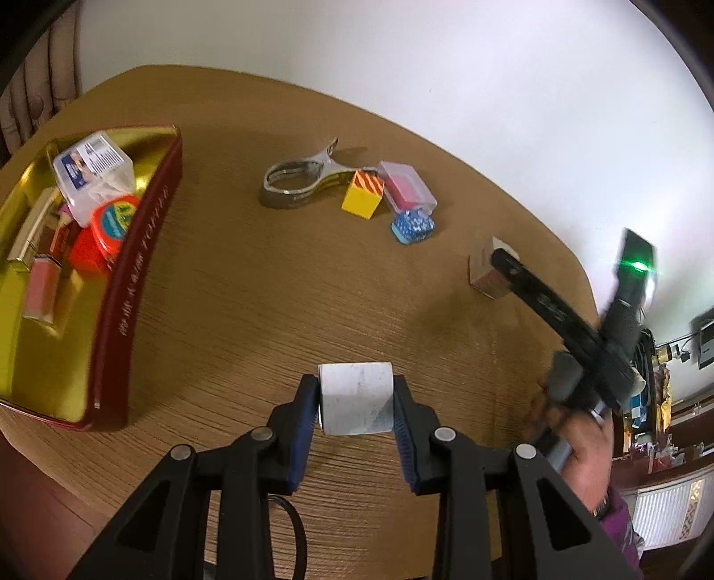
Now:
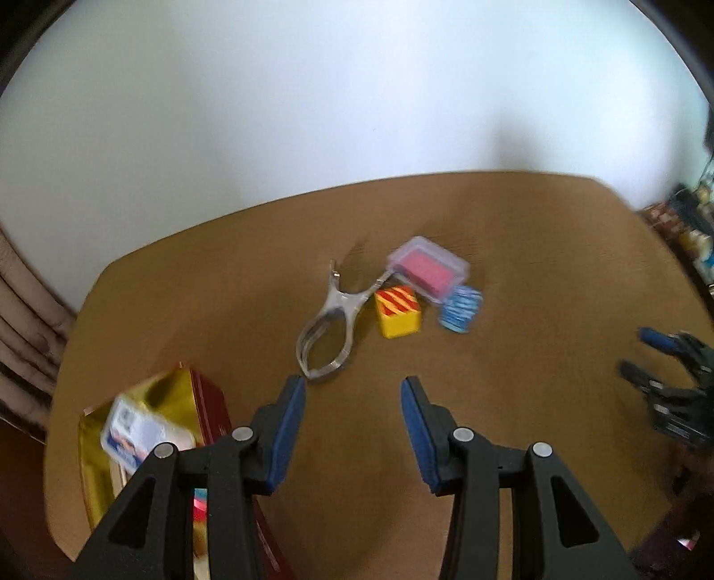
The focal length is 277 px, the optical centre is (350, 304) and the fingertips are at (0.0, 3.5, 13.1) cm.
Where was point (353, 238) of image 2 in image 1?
[360, 140]
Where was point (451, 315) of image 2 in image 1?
[403, 224]
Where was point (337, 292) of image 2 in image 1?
[326, 156]
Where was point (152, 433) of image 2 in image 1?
[108, 162]
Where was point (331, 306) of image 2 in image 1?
[315, 160]
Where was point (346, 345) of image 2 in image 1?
[310, 188]
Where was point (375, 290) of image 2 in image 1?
[357, 170]
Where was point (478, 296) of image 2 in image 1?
[431, 224]
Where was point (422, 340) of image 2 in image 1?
[368, 228]
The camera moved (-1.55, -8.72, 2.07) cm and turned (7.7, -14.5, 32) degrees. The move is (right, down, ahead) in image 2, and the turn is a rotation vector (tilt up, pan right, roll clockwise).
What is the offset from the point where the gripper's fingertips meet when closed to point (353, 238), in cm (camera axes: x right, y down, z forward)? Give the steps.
Same point in image 1: (360, 140)
Lens distortion: too large to triangulate
Estimated depth ≈ 32.7 cm
Right of the camera ≈ 0.3 cm
Down from the camera ≈ -8.1 cm
From the fingertips = (right, down, depth) − fingertips = (0.3, -8.1, 32.7) − (0.0, 3.5, 13.1) = (0.3, -11.6, 19.6) cm
Is that point where the fingertips would close? no
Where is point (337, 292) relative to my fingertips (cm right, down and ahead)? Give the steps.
Same point in image 1: (326, 156)
Lens distortion: too large to triangulate
Estimated depth ≈ 25.9 cm
Right of the camera = (x − centre x) × depth ÷ focal length = (337 − 350) × 25.9 ÷ 277 = -1.2 cm
Down from the camera = (y − centre y) × depth ÷ focal length = (292 − 304) × 25.9 ÷ 277 = -1.1 cm
From the fingertips = (right, down, depth) − fingertips = (-1.2, -1.1, 25.9) − (0.0, 3.5, 13.1) = (-1.2, -4.6, 12.8) cm
Is that point where the fingertips would close? no
